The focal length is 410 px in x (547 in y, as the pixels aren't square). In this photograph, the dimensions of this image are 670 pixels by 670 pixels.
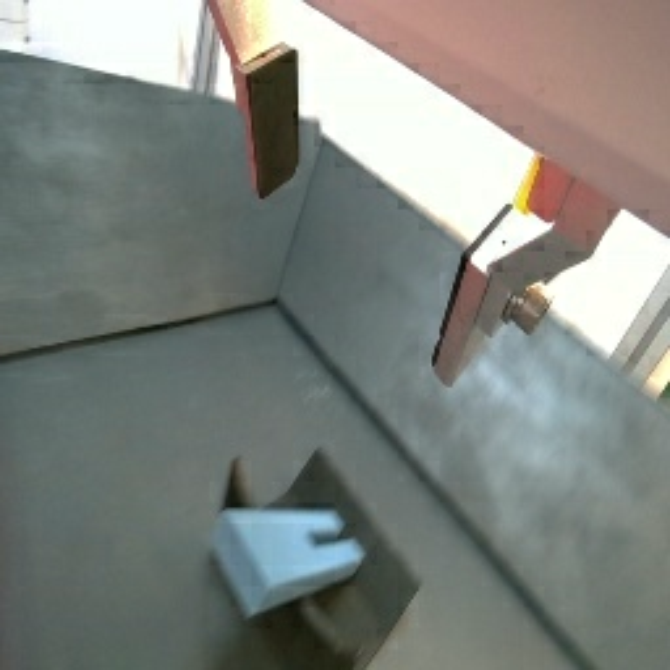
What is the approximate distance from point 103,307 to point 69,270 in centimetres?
3.9

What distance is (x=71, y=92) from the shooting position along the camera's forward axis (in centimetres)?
40.0

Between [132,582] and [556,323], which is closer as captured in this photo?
[132,582]

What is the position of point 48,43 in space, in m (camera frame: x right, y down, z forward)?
(-0.554, -0.440, 0.808)

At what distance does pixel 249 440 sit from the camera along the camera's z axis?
0.397 meters

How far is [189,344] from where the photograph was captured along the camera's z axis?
458 millimetres

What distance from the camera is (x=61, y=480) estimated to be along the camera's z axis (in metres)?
0.306

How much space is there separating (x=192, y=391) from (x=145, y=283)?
4.20 inches

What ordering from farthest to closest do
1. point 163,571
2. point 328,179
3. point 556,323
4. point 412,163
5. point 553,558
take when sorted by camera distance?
point 412,163
point 328,179
point 556,323
point 553,558
point 163,571

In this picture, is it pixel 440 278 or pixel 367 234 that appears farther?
pixel 367 234

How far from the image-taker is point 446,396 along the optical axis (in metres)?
0.463

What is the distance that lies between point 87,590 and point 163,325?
239 millimetres

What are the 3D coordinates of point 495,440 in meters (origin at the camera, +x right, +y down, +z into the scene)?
(0.179, 0.082, 0.433)

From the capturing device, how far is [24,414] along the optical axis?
1.083 feet

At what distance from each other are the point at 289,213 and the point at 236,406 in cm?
25.7

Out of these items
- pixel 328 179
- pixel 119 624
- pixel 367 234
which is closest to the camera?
pixel 119 624

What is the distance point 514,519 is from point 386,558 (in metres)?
0.162

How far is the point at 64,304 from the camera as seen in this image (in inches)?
15.15

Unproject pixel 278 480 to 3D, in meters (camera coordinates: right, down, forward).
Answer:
(-0.045, 0.099, 0.378)

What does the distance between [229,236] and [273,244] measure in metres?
0.071

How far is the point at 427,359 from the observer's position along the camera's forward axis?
1.581 ft

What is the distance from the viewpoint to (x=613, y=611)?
363 mm

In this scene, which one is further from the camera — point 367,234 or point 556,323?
point 367,234
